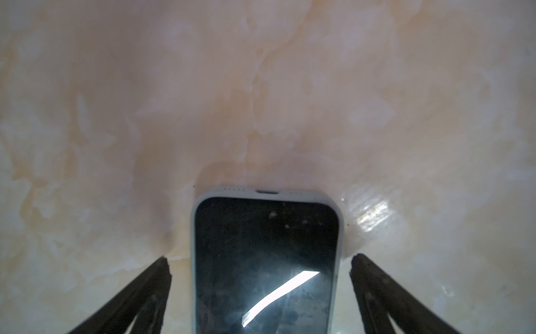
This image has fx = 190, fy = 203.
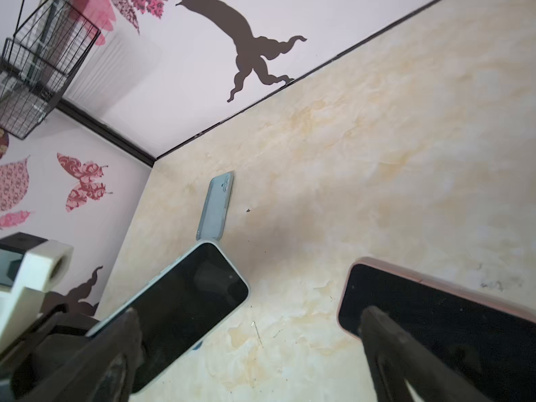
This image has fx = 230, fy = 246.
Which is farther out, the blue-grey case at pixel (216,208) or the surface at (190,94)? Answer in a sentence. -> Depth comparison of the blue-grey case at pixel (216,208) and the surface at (190,94): the farther is the surface at (190,94).
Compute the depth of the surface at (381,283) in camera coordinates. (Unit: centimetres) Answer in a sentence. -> The photo places the surface at (381,283) at a depth of 25.9 cm.
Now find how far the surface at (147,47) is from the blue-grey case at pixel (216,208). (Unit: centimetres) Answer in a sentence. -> In the real scene, the blue-grey case at pixel (216,208) and the surface at (147,47) are separated by 41.8 cm, point to point.
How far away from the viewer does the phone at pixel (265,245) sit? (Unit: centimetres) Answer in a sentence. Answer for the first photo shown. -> Looking through the camera, the phone at pixel (265,245) is about 9.5 cm away.
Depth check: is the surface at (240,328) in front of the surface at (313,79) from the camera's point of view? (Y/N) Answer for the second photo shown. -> Y.
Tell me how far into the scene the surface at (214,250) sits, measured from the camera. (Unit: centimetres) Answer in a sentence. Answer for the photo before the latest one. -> Measured from the camera, the surface at (214,250) is 9.6 cm away.
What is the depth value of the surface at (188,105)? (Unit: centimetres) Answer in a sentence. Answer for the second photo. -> The depth at the surface at (188,105) is 66.6 cm.
